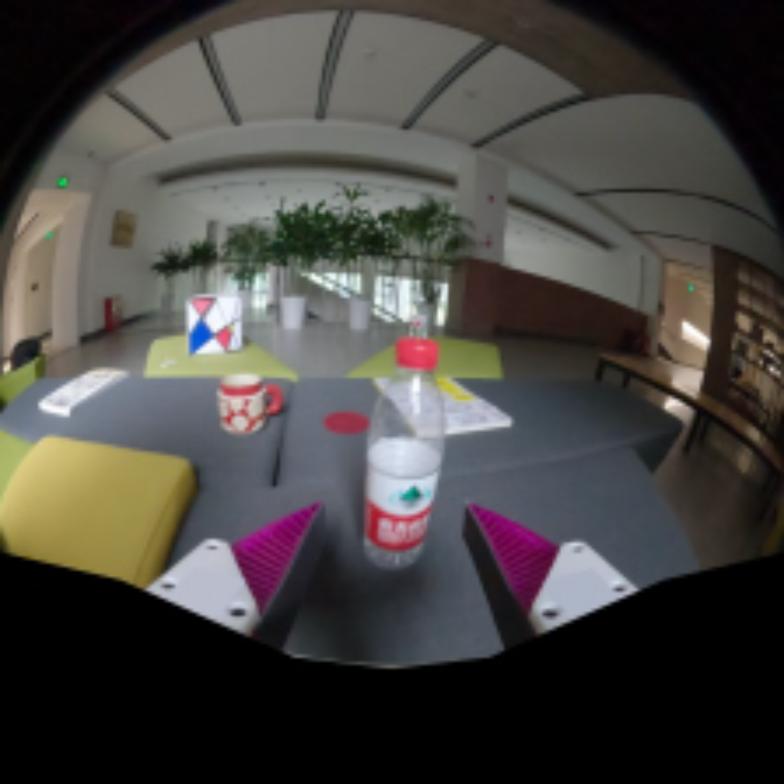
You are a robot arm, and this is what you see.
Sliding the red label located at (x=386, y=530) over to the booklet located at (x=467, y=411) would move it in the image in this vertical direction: up.
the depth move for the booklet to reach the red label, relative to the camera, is closer
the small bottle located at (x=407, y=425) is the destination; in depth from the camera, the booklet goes closer
